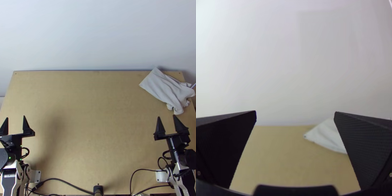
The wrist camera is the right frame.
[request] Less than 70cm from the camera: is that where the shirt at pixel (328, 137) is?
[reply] yes
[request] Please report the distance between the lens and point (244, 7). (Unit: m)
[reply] around 0.537m
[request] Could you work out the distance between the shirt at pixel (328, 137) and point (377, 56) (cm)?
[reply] around 45.8cm
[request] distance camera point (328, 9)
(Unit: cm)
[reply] around 48.4cm
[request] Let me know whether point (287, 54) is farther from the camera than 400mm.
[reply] yes
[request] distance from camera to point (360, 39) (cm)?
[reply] around 49.6cm
